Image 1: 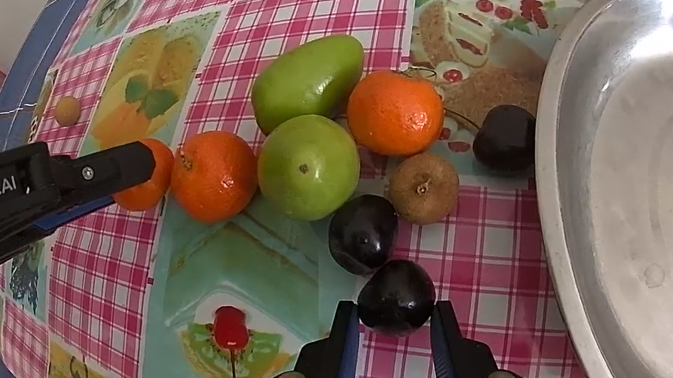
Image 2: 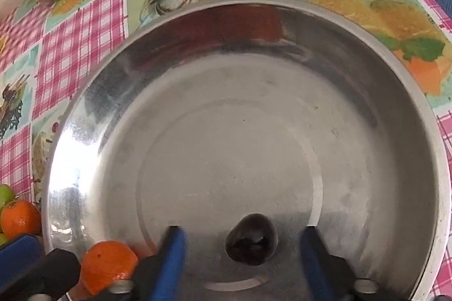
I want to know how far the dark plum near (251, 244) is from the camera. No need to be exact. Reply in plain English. The z-distance from the camera to the dark plum near (251, 244) is 13 cm.
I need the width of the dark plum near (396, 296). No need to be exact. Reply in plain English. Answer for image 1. The dark plum near (396, 296) is approximately 3 cm in width.
